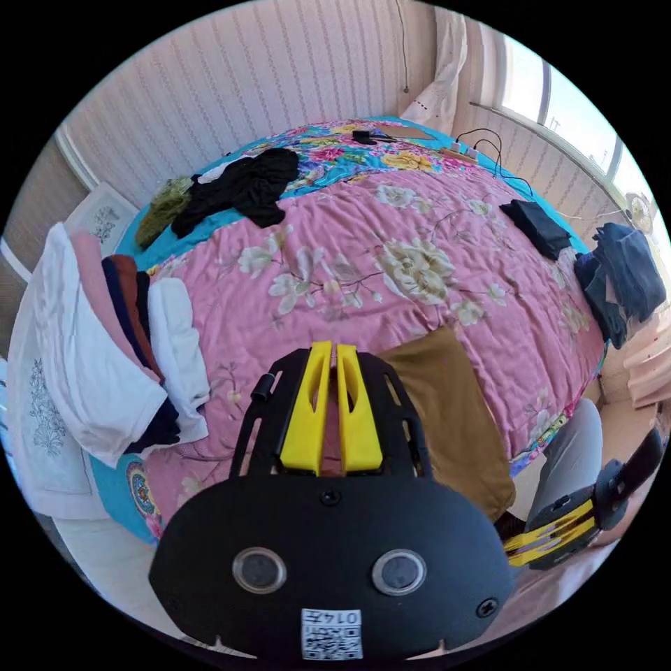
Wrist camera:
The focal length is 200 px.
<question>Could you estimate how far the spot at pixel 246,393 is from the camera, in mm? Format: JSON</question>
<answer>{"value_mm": 326}</answer>
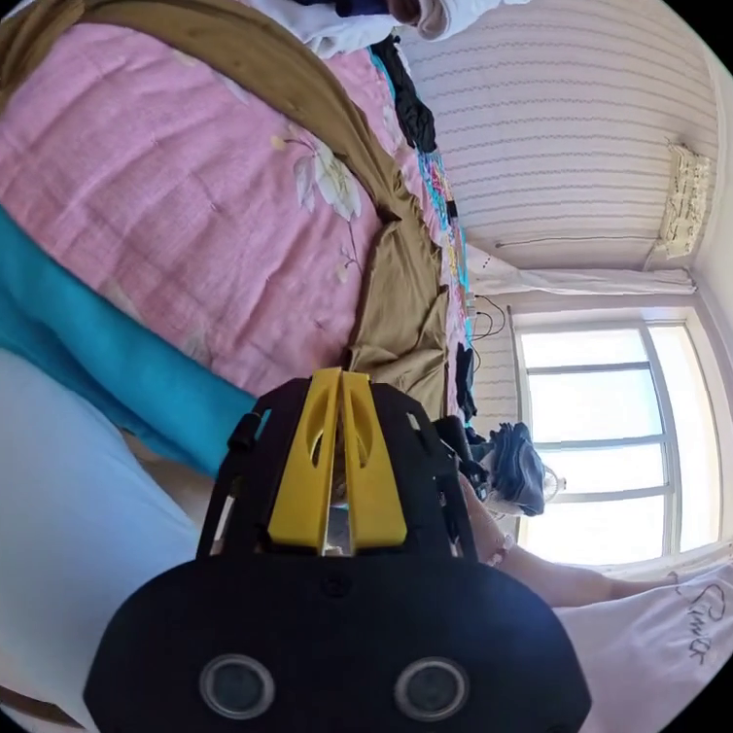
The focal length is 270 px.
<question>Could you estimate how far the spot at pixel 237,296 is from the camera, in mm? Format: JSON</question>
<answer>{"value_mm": 152}</answer>
